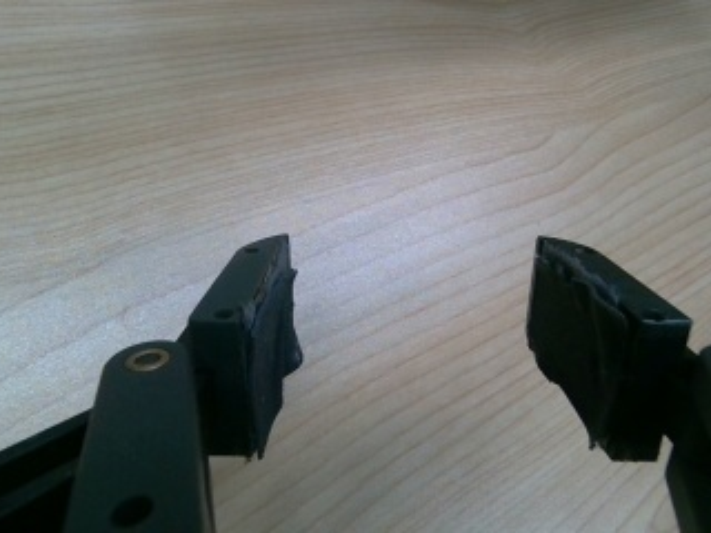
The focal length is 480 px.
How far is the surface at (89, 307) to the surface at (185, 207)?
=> About 3.5 cm apart.
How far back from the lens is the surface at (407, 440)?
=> I'd say 12.8 cm.
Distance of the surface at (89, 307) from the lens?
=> Roughly 11.5 cm.
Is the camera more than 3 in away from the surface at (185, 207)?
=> yes
